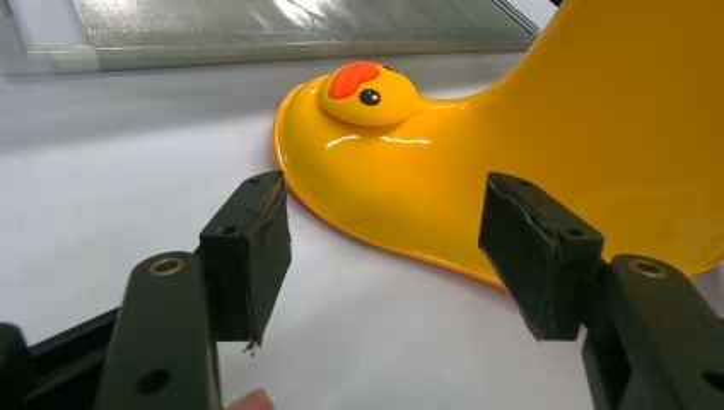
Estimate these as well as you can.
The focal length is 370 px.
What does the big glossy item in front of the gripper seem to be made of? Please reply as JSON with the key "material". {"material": "plastic"}
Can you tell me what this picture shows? A dark two-jawed gripper is reaching toward a shiny yellow object with a duck's face on it, resting on a white surface.
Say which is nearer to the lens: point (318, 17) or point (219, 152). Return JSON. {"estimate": "point (219, 152)"}
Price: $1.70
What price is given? $1.70
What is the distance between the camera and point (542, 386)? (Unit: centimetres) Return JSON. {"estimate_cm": 16.2}
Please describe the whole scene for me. Two dark gripper jaws come in from the lower left and lower right over a white surface. Beyond them is a curved, glossy yellow object with a small duck face that has black eyes and an orange-red beak. A silvery-grey flat item with a pale edge lies in the background at the upper left.
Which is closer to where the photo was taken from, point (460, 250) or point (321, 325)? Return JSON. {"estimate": "point (321, 325)"}
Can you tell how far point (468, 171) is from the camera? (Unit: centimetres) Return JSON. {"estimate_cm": 17.1}
